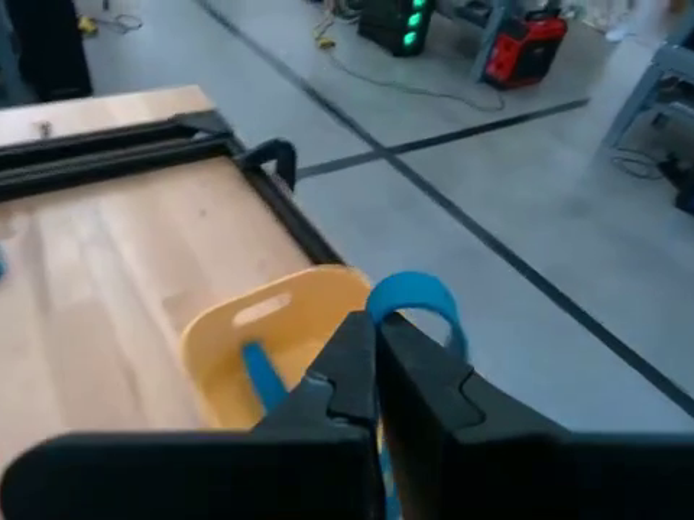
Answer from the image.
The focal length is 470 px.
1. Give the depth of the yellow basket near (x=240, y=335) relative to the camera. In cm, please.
33.7
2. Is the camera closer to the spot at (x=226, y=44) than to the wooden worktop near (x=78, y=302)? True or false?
False
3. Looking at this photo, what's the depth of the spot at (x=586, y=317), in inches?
66.5
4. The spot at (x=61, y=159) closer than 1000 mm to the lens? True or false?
True
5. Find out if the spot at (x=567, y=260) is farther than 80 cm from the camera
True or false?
True
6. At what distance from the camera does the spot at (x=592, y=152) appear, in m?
2.605
